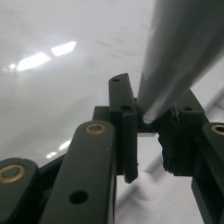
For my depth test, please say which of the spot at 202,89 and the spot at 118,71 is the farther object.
the spot at 202,89
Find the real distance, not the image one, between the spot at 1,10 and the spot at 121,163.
10.3 centimetres
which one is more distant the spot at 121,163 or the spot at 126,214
the spot at 126,214
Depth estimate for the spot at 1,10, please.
12.9 centimetres
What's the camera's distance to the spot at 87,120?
15.2 centimetres
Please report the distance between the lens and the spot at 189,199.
19.8 centimetres
